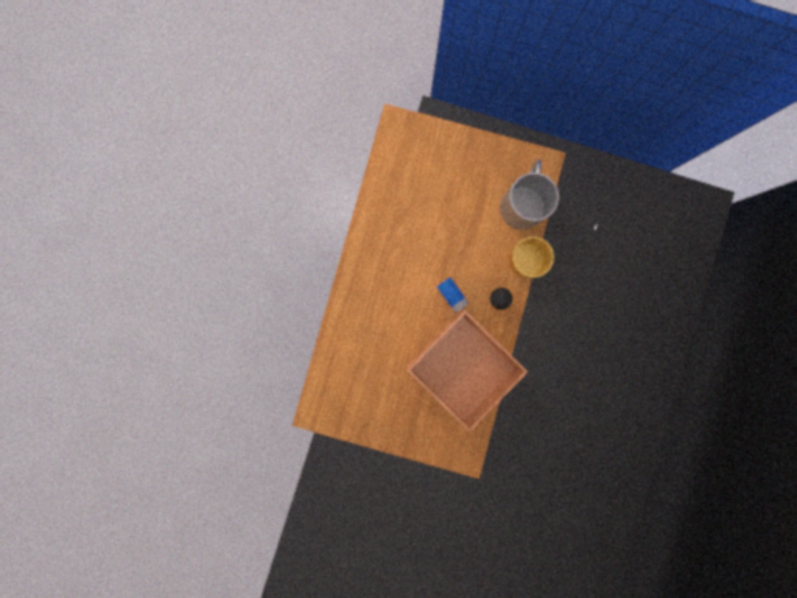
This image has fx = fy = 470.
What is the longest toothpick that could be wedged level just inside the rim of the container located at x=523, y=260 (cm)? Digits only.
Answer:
6.8
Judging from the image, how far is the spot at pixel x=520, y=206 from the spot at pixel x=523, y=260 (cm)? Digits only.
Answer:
10.7
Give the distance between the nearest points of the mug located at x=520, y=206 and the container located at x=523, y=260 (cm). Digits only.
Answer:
2.2
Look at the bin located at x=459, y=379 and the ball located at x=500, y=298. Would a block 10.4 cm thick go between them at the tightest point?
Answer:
No
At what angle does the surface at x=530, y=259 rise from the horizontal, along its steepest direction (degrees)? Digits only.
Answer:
0
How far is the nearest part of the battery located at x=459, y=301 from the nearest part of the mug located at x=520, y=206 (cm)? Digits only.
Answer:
15.3
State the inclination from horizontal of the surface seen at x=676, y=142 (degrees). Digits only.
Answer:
90
